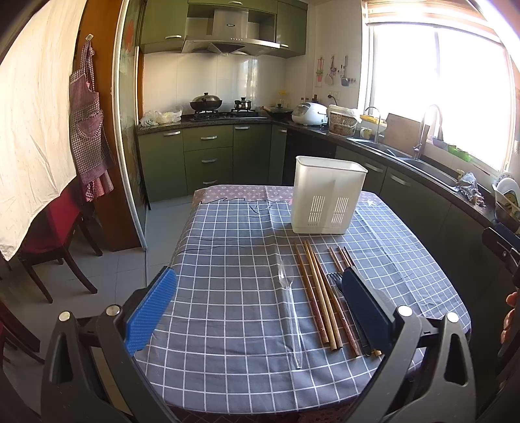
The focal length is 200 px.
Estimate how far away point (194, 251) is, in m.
0.37
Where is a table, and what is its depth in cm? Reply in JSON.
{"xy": [227, 293], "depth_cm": 29.7}
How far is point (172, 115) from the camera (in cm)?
163.2
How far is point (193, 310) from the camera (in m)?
0.26
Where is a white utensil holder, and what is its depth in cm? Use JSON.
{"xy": [328, 195], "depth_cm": 38.0}
